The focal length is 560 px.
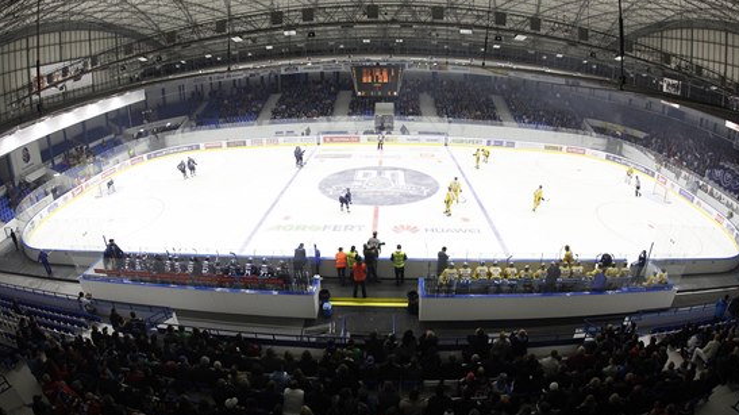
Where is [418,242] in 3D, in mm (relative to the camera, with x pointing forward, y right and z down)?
(21180, 1840, 1327)

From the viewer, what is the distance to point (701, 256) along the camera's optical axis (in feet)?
67.4

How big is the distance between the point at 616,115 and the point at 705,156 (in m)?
11.5

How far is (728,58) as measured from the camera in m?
31.8

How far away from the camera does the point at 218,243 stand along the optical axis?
21.6 meters

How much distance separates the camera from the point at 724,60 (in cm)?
3214

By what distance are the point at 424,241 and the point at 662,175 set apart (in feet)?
53.7

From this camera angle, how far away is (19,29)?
31.6m

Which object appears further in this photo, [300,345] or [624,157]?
[624,157]

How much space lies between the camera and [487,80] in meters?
51.9

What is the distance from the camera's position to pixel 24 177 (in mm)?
35237

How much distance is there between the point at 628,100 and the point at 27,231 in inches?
1699

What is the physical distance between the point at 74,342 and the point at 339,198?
1460 cm

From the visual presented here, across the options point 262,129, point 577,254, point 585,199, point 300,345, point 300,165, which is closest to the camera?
point 300,345

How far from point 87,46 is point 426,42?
78.1 ft

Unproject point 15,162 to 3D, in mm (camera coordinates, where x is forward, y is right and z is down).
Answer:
(35062, -21748, -2737)

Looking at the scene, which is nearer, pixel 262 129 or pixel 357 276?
pixel 357 276

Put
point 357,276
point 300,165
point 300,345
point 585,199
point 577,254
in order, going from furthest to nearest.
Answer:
1. point 300,165
2. point 585,199
3. point 577,254
4. point 357,276
5. point 300,345

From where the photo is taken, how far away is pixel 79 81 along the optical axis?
1526 inches

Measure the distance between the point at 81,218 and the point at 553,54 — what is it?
106ft

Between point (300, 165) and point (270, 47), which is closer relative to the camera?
point (300, 165)

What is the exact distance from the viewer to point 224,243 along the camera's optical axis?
70.7 feet

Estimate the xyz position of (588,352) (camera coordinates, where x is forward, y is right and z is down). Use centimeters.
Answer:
(1165, 457, 302)
